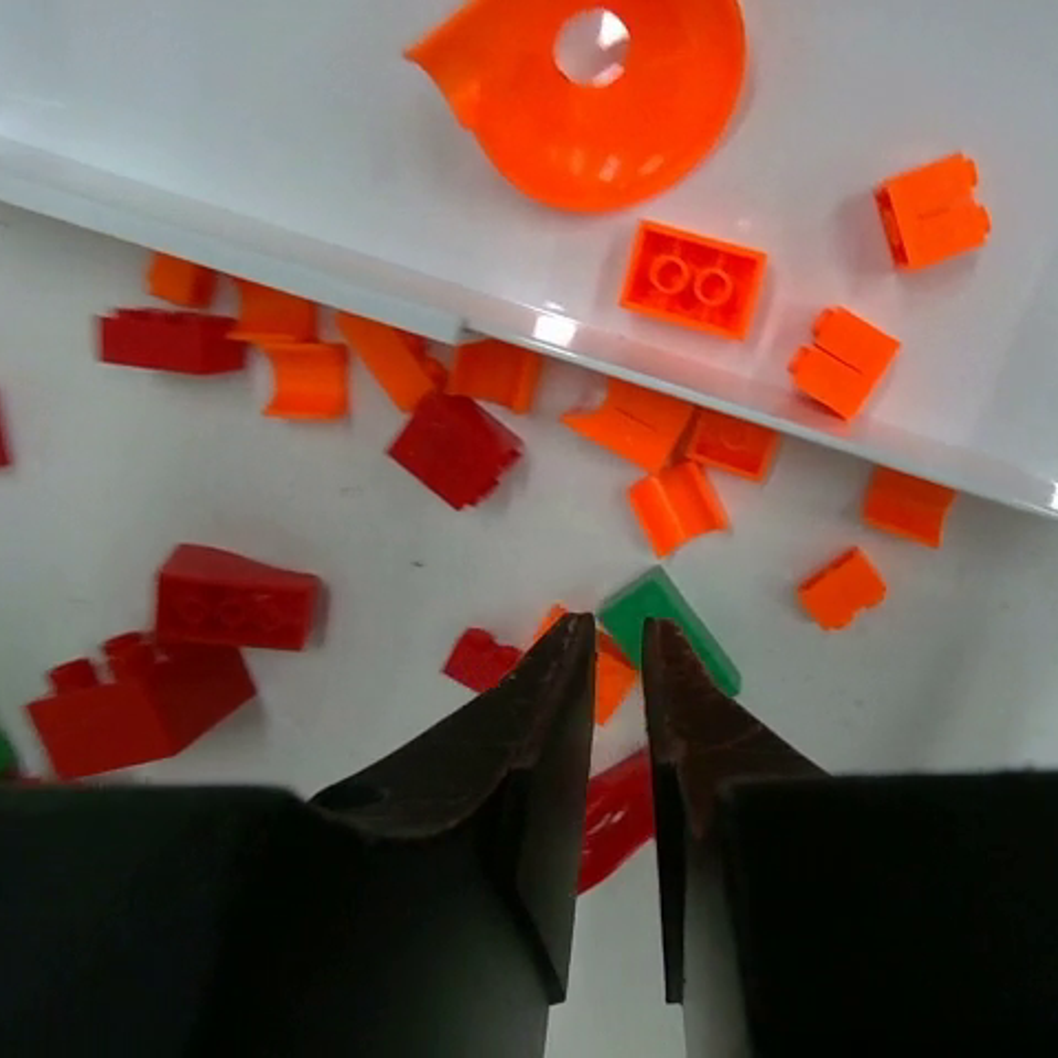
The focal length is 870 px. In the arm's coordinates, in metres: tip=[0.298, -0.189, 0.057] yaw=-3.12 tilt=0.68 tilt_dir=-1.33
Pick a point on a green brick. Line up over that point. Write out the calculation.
Green brick: pixel (651, 596)
Going straight down, the gripper lands at: (648, 579)
Offset right in the picture ≈ 0.001 m
Offset up in the picture ≈ -0.003 m
Picture right, in the arm's axes = (cos(yaw), sin(yaw)) = (cos(-3.12), sin(-3.12)) = (-1.000, -0.022)
Picture up, in the arm's axes = (-sin(yaw), cos(yaw)) = (0.022, -1.000)
Move = offset right × picture right + offset up × picture up = 0.001 × (-1.000, -0.022) + (-0.003) × (0.022, -1.000) = (-0.001, 0.003) m
Goal = tip + move = (0.298, -0.189) + (-0.001, 0.003) = (0.297, -0.186) m
Distance to move = √((-0.001)² + 0.003²) = 0.003 m
Lined up before moving (within 0.02 m)? 0.003 < 0.02, so yes
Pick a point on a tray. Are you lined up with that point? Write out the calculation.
Tray: pixel (250, 137)
Going straight down, the gripper lands at: (648, 579)
Offset right in the picture ≈ -0.078 m
Offset up in the picture ≈ 0.090 m
Picture right, in the arm's axes = (cos(yaw), sin(yaw)) = (cos(-3.12), sin(-3.12)) = (-1.000, -0.022)
Picture up, in the arm's axes = (-sin(yaw), cos(yaw)) = (0.022, -1.000)
Move = offset right × picture right + offset up × picture up = -0.078 × (-1.000, -0.022) + 0.090 × (0.022, -1.000) = (0.080, -0.088) m
Goal = tip + move = (0.298, -0.189) + (0.080, -0.088) = (0.378, -0.277) m
Distance to move = √(0.080² + (-0.088)²) = 0.119 m
Lined up (within 0.02 m)? 0.119 ≥ 0.02, so no
